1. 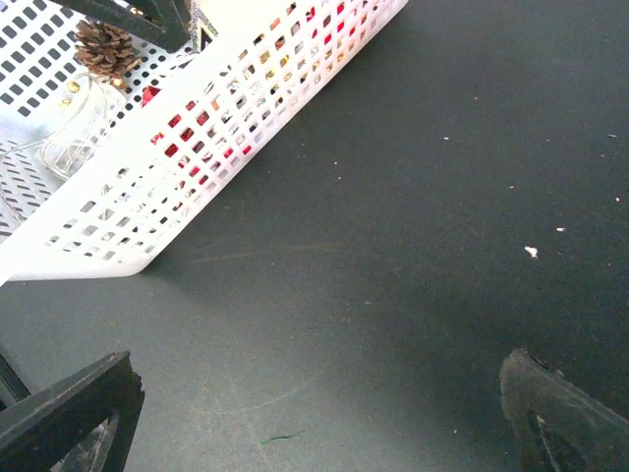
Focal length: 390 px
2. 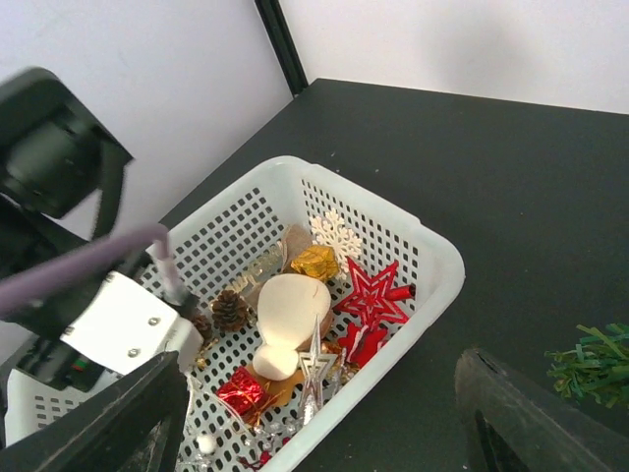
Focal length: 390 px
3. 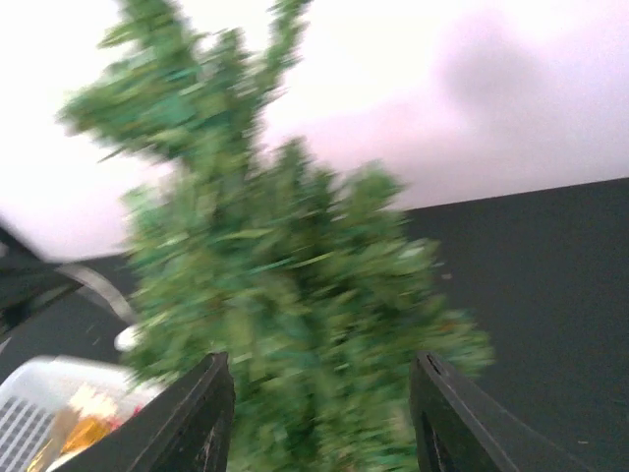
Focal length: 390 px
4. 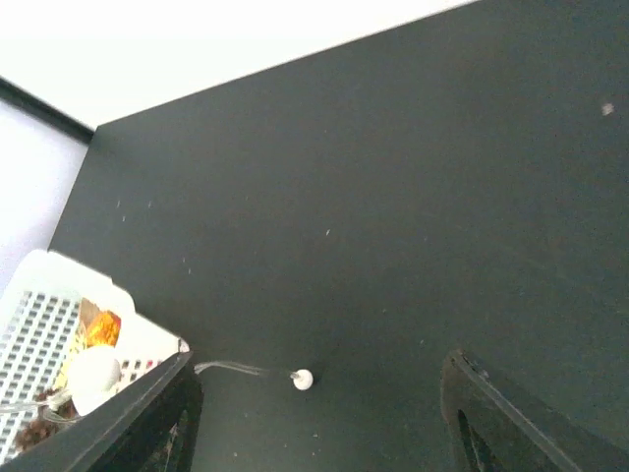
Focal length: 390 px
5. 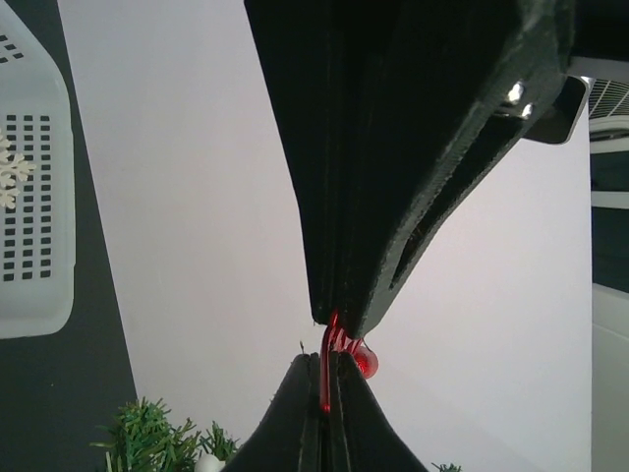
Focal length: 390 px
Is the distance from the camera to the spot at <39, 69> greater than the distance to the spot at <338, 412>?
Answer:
yes
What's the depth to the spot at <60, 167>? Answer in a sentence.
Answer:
The distance between the lens and the spot at <60, 167> is 14.5 inches.
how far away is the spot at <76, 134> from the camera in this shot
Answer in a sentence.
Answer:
Judging by eye, the spot at <76, 134> is 24.7 inches from the camera.
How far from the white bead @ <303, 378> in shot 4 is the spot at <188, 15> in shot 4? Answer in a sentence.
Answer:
Going straight from the spot at <188, 15> in shot 4 to the white bead @ <303, 378> in shot 4 covers 16.4 inches.
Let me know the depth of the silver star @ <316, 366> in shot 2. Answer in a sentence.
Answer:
The camera sees the silver star @ <316, 366> in shot 2 at a depth of 12.7 inches.
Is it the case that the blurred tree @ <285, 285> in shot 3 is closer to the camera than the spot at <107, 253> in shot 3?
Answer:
yes
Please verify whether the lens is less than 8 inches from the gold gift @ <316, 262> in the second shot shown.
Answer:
no
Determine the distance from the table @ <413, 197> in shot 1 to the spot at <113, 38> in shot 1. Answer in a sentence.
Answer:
The distance of the table @ <413, 197> in shot 1 from the spot at <113, 38> in shot 1 is about 10.2 inches.
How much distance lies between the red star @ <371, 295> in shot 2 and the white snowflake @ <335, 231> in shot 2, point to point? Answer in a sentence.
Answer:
Going straight from the red star @ <371, 295> in shot 2 to the white snowflake @ <335, 231> in shot 2 covers 3.1 inches.
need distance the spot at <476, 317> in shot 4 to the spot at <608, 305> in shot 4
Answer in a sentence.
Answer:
The Euclidean distance from the spot at <476, 317> in shot 4 to the spot at <608, 305> in shot 4 measures 3.0 inches.
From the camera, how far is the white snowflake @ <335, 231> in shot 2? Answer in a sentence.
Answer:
The white snowflake @ <335, 231> in shot 2 has a depth from the camera of 15.7 inches.
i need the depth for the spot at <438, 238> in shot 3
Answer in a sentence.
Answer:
The depth of the spot at <438, 238> in shot 3 is 22.6 inches.
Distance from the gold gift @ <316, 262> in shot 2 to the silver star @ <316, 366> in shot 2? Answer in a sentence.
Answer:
The distance from the silver star @ <316, 366> in shot 2 to the gold gift @ <316, 262> in shot 2 is 4.2 inches.
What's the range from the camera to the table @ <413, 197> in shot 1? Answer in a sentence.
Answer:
Along the camera's viewing axis, the table @ <413, 197> in shot 1 is 8.6 inches out.
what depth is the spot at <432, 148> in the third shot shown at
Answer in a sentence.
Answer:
Seen from the camera, the spot at <432, 148> in the third shot shown lies at a depth of 21.3 inches.
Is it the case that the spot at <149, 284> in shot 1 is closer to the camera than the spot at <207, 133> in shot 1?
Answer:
no
